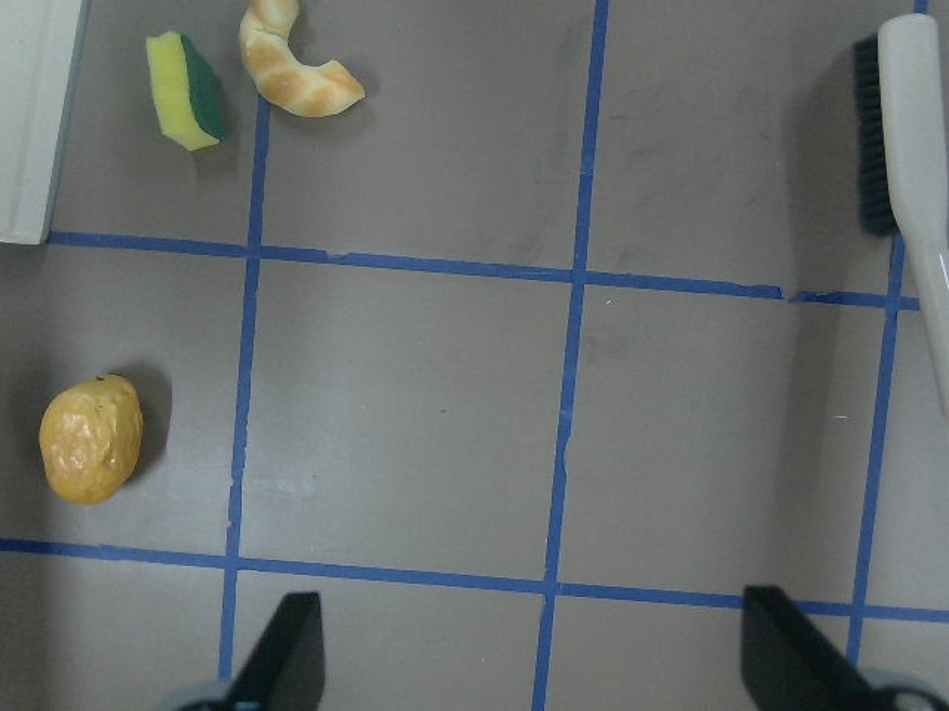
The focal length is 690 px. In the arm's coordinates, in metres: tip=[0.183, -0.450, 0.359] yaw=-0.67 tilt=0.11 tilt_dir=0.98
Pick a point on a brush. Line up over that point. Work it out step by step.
Brush: at (905, 193)
Where the gripper would land: (500, 437)
Gap right in the picture ≈ 0.276 m
Gap up in the picture ≈ 0.168 m
Picture right, in the arm's axes = (cos(yaw), sin(yaw)) = (cos(-0.67), sin(-0.67)) = (0.784, -0.621)
Picture up, in the arm's axes = (-sin(yaw), cos(yaw)) = (0.621, 0.784)
Move = gap right * picture right + gap up * picture up = 0.276 * (0.784, -0.621) + 0.168 * (0.621, 0.784) = (0.321, -0.040) m
Goal = tip + move = (0.183, -0.450) + (0.321, -0.040) = (0.504, -0.490) m
Distance to move = sqrt(0.321^2 + (-0.040)^2) = 0.323 m
Already lined up (within 0.02 m)? 0.323 >= 0.02, so no
